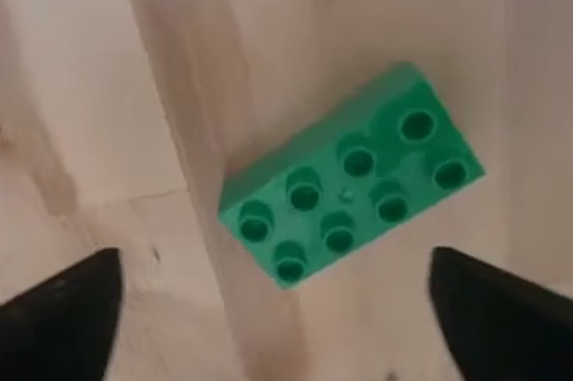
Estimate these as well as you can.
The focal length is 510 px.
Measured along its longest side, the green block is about 0.06 m.
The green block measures 0.04 m across.
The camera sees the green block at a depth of 0.13 m.
